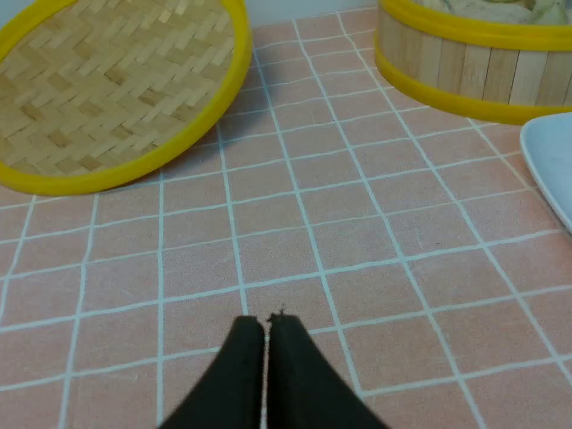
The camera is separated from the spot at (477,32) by 0.377 metres.
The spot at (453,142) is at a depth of 0.403 metres.
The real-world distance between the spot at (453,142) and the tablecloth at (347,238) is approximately 0.127 metres.
